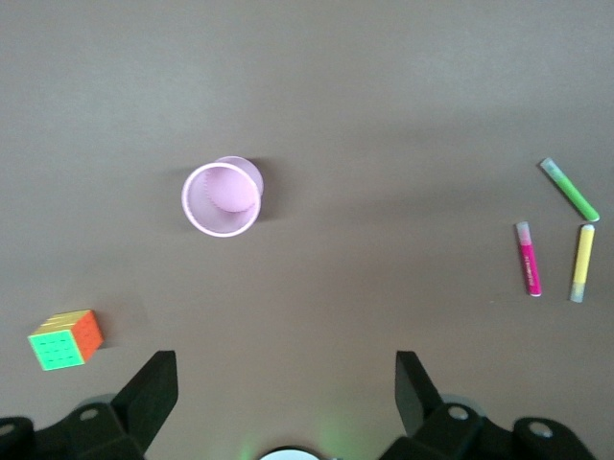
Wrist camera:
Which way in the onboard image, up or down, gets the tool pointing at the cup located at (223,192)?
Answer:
Up
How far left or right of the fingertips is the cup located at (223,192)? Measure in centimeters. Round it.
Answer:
11 cm to the left
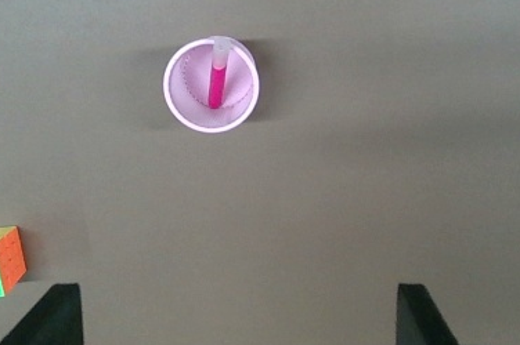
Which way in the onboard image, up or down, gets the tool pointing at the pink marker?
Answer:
Up
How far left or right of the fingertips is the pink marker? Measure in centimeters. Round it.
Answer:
4 cm to the left
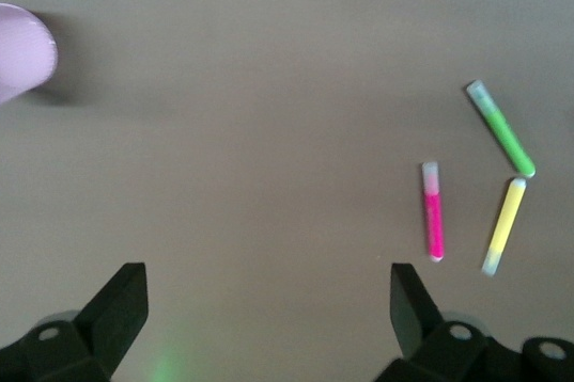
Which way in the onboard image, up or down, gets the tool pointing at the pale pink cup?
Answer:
Up
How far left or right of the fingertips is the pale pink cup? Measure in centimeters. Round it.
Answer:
22 cm to the left
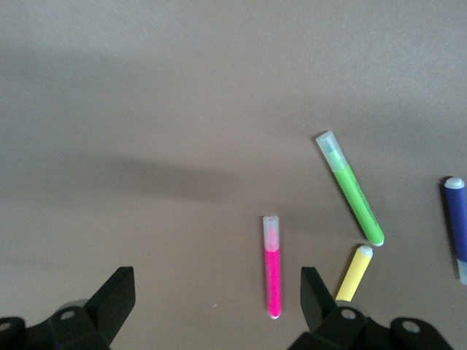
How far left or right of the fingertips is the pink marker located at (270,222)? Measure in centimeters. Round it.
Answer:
5 cm to the right
